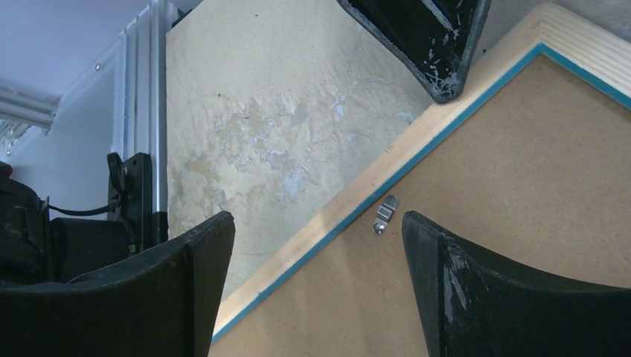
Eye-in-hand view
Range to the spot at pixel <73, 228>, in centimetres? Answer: 26.7 centimetres
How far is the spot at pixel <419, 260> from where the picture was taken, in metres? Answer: 0.125 metres
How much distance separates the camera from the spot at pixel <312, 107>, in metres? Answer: 0.229 metres
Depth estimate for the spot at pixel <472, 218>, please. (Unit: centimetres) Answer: 15.9 centimetres
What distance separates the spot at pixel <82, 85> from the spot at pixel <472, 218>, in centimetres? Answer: 54.9 centimetres
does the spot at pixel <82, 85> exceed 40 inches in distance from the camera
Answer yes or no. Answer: no
